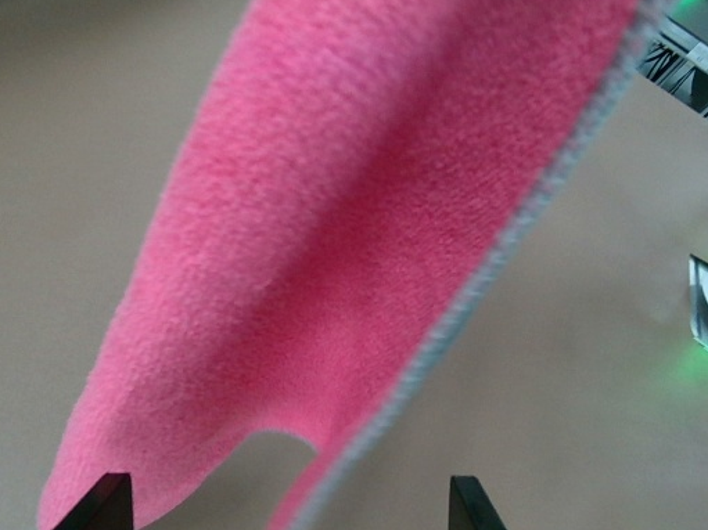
Prompt: How much distance separates the camera from the towel at [365, 223], in m?
Response: 0.160

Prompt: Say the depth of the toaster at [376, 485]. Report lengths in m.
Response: Not in frame.

